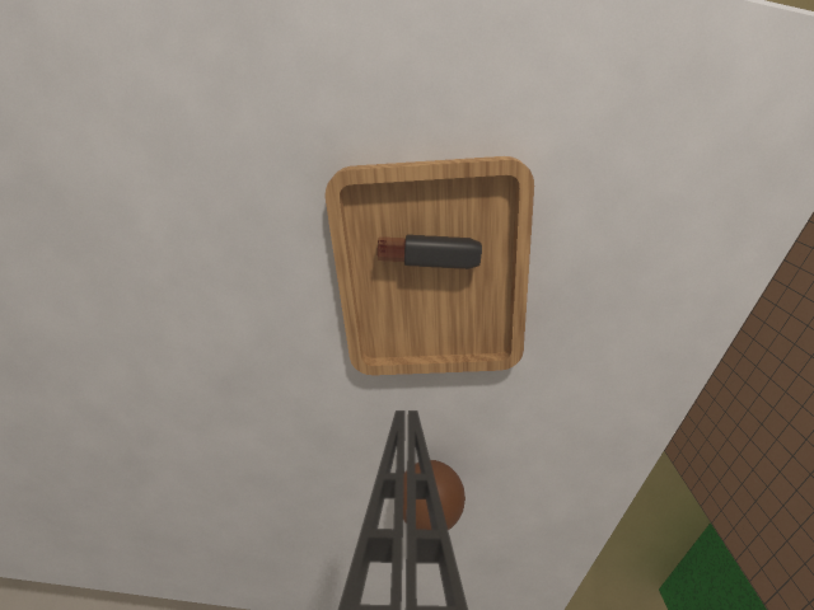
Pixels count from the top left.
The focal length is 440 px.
**Give the depth of the ball relative to the camera.**
Its depth is about 0.293 m.

**Would a 0.06 m advance of the TCP along its approach vector fall short of the plug? Yes or no?**
Yes

**In this wrist-cam shot, should you move up or down to point straight at the plug?**
The gripper should go up.

**Looking through the wrist camera, do I go up or down to face the spot at (581, 216) head-on?**
Go up.

